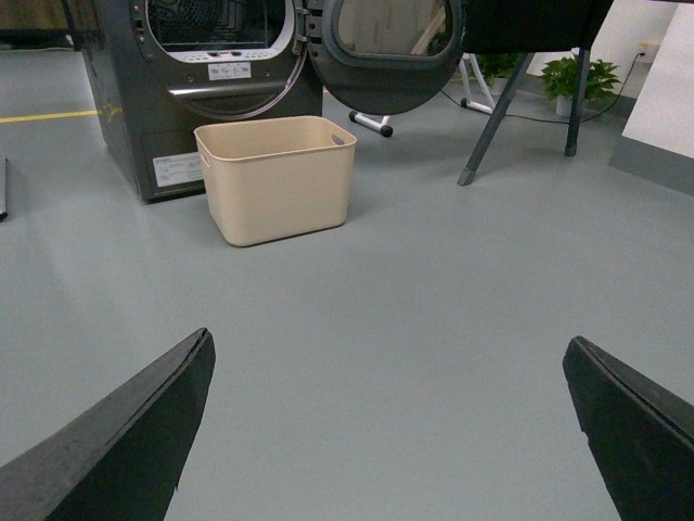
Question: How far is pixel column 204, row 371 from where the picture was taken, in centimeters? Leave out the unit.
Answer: 9.5

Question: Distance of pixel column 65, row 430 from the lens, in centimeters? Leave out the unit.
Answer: 6.6

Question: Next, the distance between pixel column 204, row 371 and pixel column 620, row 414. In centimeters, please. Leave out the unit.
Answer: 8.5

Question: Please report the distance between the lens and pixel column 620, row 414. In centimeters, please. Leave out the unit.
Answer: 8.2

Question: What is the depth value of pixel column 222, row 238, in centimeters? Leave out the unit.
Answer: 114.4

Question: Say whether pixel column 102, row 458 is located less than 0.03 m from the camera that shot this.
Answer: No

